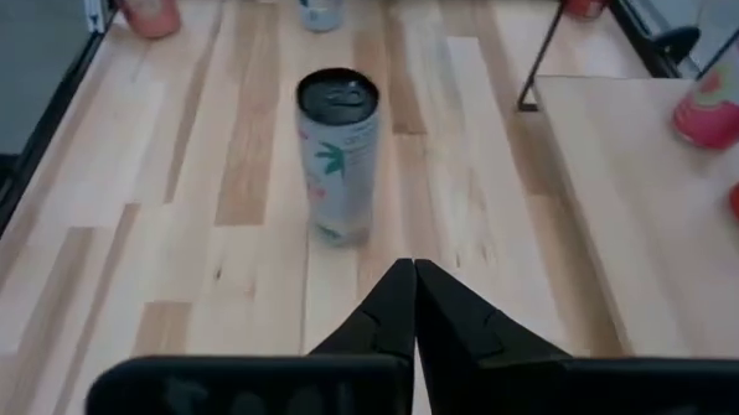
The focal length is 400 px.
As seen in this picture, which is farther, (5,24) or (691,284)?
(5,24)

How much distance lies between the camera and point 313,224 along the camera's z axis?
0.384 meters

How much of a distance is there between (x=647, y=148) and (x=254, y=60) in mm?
457

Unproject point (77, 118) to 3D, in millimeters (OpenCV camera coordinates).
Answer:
(-324, -99, 448)

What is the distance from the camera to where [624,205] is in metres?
0.352

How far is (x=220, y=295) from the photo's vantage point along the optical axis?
0.346m

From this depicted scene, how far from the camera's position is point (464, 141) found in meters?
0.451

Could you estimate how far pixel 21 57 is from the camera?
49.4 cm

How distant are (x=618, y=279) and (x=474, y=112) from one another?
0.813ft

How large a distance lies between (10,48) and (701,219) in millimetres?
782

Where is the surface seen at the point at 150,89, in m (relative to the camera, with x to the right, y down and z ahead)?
(-0.258, -0.139, 0.475)

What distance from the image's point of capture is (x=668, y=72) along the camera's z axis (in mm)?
506

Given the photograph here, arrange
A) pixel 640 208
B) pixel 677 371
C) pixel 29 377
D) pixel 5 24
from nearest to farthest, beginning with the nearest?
pixel 677 371
pixel 29 377
pixel 640 208
pixel 5 24

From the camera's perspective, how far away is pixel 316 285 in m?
0.354

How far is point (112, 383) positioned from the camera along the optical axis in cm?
3.4

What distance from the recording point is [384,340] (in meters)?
0.063

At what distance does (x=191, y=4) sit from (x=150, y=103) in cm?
19.6

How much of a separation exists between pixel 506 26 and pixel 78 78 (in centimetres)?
56.3

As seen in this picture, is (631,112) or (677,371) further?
(631,112)

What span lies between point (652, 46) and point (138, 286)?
672mm

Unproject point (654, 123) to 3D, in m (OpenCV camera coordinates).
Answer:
(0.298, -0.088, 0.412)

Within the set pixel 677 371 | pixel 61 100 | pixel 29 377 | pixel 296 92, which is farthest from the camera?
pixel 61 100

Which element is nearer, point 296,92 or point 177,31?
point 296,92
